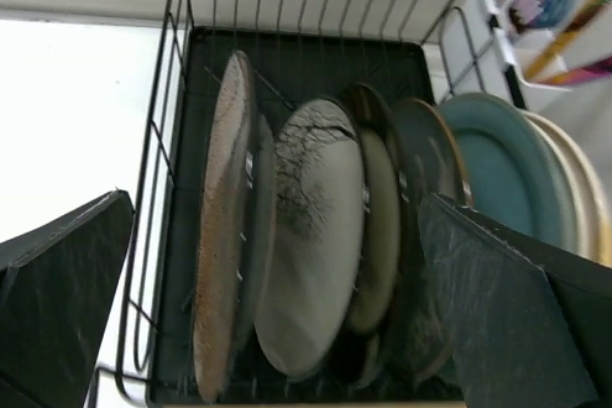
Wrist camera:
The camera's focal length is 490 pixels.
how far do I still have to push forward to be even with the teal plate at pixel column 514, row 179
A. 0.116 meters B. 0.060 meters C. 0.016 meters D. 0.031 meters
A. 0.116 meters
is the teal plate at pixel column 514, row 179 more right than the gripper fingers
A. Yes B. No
A. Yes
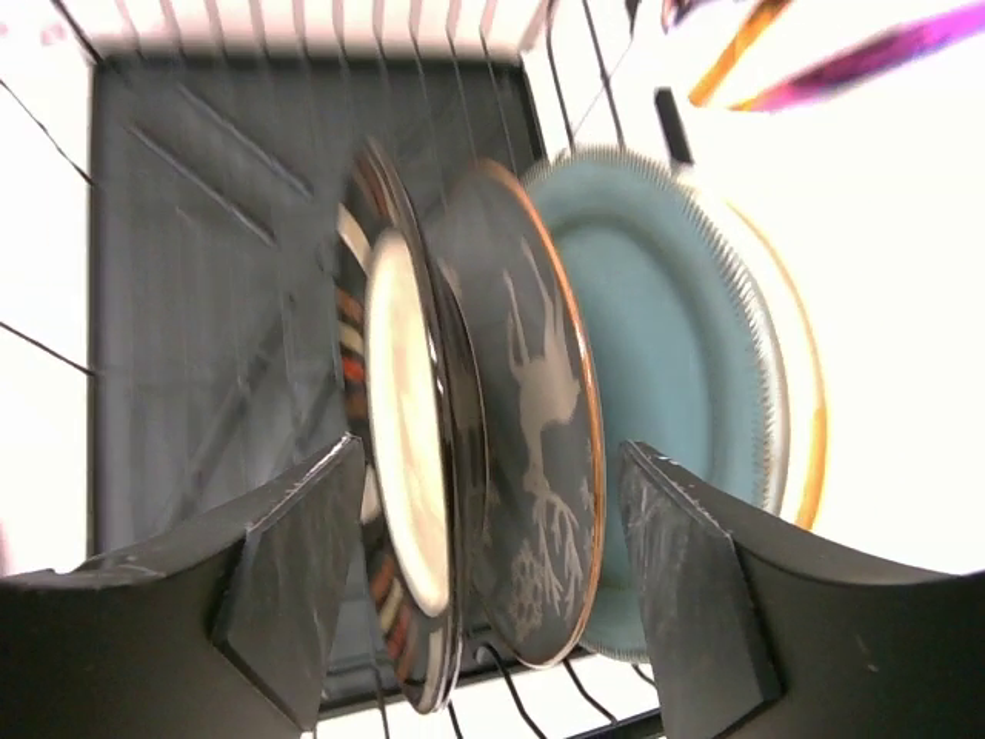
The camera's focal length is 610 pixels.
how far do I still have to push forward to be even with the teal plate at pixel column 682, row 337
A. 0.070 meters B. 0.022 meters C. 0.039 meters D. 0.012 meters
A. 0.070 meters
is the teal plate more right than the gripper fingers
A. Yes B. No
A. Yes
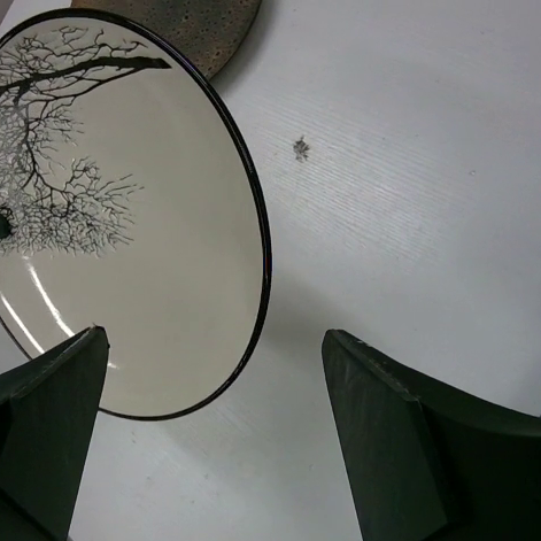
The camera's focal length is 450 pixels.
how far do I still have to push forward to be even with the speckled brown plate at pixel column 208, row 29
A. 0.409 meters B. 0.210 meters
A. 0.409 meters
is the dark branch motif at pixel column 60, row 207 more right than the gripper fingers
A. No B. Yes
A. No
